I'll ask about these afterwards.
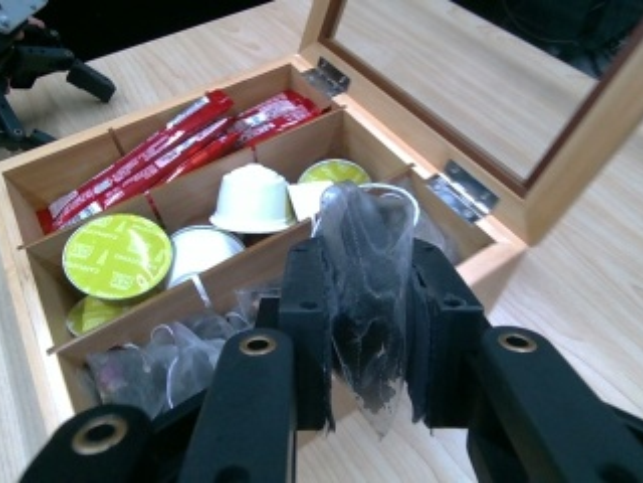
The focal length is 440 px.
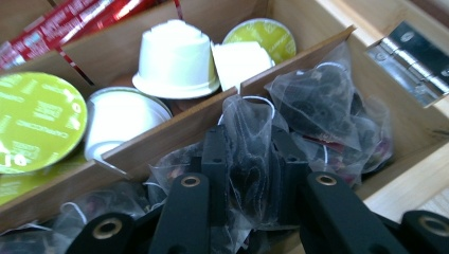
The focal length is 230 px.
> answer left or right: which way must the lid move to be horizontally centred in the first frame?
left
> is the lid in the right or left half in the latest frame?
left
